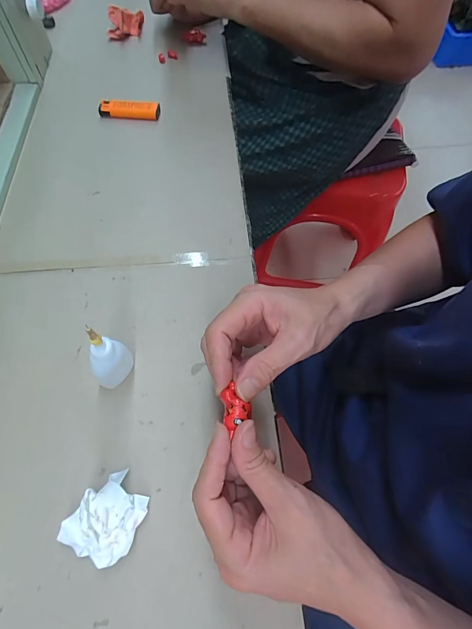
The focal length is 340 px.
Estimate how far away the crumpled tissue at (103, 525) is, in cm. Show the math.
Opposite edges: (128, 469), (69, 546)
Actual span ≈ 7.0 cm
Apparent span = √((128 − 69)² + (546 − 469)²) = 97 px
Distance from the camera = focal length × actual span ÷ apparent span = 340 × 7.0 ÷ 97 = 24.5 cm
